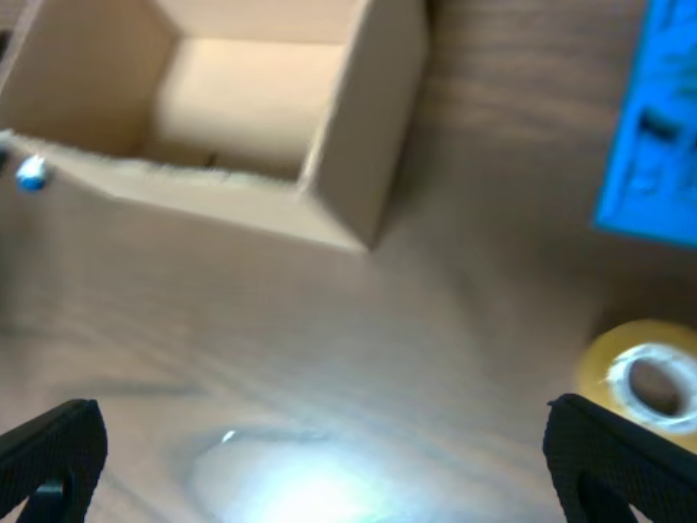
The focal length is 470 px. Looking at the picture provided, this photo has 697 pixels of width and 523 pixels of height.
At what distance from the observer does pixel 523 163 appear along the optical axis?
0.26 m

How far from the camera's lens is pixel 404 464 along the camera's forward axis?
23.5 centimetres

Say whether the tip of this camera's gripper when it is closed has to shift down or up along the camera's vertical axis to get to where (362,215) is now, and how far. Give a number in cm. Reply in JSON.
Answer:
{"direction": "up", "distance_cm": 5.7}

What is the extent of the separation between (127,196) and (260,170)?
85 millimetres

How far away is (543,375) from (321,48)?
0.23m

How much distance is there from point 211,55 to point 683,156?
0.29 metres

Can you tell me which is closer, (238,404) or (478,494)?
(478,494)

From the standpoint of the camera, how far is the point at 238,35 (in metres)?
0.32

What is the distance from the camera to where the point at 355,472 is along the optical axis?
24.0cm

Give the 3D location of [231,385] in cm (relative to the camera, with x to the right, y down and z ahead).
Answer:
(-6.8, 7.2, 26.8)

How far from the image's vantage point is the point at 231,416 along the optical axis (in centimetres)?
26.3

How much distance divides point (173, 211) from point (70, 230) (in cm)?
8.9

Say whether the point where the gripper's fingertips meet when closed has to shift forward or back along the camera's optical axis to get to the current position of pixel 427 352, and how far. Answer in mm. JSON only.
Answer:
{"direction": "forward", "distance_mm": 150}

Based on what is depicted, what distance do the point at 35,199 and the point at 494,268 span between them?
1.090 ft

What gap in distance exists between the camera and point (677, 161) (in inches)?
8.76

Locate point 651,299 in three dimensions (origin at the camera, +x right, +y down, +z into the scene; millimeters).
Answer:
(139, 18, 225)

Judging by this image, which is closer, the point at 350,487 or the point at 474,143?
the point at 350,487

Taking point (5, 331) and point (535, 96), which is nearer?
point (535, 96)

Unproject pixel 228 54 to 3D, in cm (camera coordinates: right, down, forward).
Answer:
(-8.4, -14.5, 32.4)

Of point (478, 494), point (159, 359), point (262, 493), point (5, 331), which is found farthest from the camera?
point (5, 331)

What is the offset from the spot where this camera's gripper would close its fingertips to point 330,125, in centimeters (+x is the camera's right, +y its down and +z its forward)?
(-0.1, -8.3, 7.5)

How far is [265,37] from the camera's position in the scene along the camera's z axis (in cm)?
31.3

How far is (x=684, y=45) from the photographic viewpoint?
0.22m

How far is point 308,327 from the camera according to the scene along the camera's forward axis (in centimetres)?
26.4

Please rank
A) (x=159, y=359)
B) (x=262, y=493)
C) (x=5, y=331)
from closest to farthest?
(x=262, y=493)
(x=159, y=359)
(x=5, y=331)

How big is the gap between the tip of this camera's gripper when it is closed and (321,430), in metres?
0.16

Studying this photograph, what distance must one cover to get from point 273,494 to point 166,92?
0.28 meters
